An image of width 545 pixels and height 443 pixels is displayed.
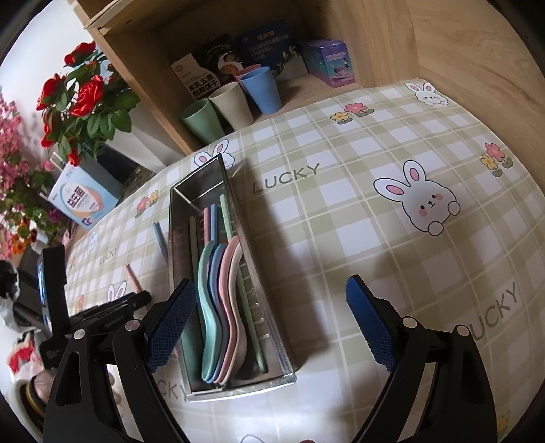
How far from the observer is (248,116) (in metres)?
0.422

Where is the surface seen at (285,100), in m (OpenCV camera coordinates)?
(0.040, -0.306, 0.448)

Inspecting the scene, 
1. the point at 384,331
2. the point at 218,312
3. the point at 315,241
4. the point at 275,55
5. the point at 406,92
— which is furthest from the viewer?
the point at 275,55

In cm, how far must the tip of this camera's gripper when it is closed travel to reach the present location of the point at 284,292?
6.1

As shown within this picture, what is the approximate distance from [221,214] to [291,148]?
0.461 feet

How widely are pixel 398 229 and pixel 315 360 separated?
0.452 feet

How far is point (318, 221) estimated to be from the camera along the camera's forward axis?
211mm

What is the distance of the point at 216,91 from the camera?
1.294ft

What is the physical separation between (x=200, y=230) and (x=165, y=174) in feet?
0.687

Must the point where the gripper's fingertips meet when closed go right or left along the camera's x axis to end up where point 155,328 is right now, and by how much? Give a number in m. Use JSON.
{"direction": "left", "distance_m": 0.047}

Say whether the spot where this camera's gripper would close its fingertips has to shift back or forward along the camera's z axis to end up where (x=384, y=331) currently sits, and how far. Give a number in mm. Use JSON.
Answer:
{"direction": "back", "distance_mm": 62}

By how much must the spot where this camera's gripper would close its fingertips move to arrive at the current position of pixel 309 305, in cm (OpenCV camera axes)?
(3.3, 3.0, 4.0)

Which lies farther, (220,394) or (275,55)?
(275,55)

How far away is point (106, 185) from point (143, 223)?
34.3 centimetres

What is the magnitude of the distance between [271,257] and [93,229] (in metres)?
0.641

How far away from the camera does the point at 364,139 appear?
25.0 cm

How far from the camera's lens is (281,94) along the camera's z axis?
47.4cm

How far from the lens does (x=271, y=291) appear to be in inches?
7.46

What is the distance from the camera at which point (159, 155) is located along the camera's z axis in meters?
0.407

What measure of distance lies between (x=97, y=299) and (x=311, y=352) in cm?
42.4

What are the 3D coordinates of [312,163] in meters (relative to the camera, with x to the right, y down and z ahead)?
(0.056, -0.082, 0.261)

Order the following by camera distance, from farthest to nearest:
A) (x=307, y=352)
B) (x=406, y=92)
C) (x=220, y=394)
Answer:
(x=406, y=92), (x=307, y=352), (x=220, y=394)

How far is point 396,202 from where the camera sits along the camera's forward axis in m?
0.186

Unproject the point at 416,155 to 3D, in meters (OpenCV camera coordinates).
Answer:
(0.183, -0.089, 0.204)

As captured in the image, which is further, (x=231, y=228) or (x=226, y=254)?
(x=231, y=228)

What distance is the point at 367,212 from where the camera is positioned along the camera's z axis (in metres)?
0.195

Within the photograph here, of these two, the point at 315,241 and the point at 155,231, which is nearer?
the point at 315,241
